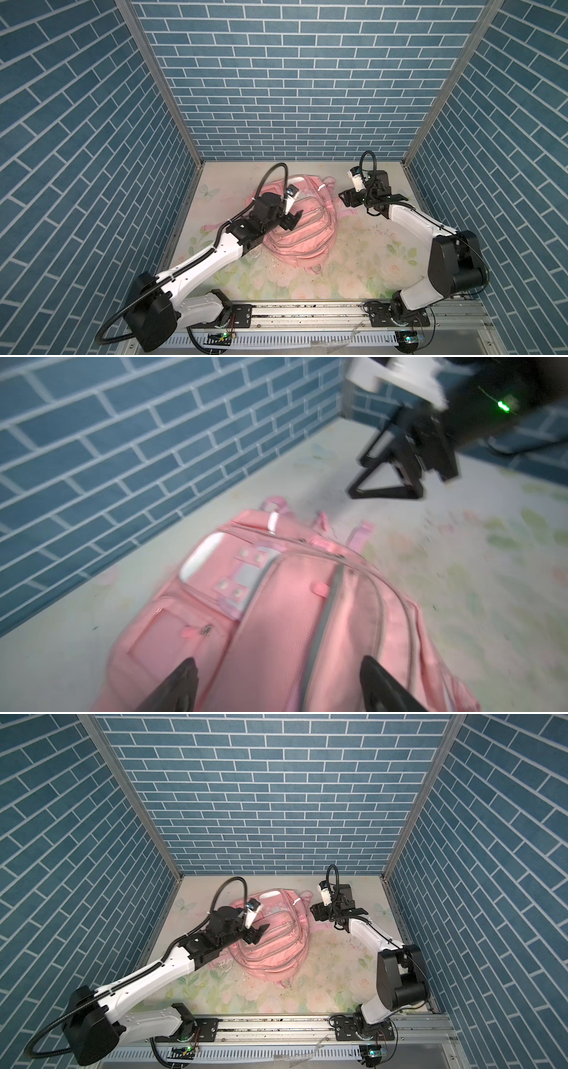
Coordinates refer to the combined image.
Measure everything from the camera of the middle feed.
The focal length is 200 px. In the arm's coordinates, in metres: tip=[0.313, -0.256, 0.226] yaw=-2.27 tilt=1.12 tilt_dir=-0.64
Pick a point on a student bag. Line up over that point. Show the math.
Student bag: pixel (276, 602)
Where the gripper would land: (291, 689)
Error right in the image ≈ -0.015 m
Error up in the image ≈ 0.086 m
Image right, in the arm's axes = (cos(yaw), sin(yaw)) = (cos(-2.27), sin(-2.27)) = (-0.644, -0.765)
Image up, in the arm's axes = (-sin(yaw), cos(yaw)) = (0.765, -0.644)
Move = error right × image right + error up × image up = -0.015 × (-0.644, -0.765) + 0.086 × (0.765, -0.644) = (0.075, -0.044) m
Goal = tip + move = (0.313, -0.256) + (0.075, -0.044) = (0.388, -0.300) m
Length of the move = √(0.075² + (-0.044)²) = 0.087 m
Lined up before moving (within 0.02 m)? 0.087 ≥ 0.02, so no
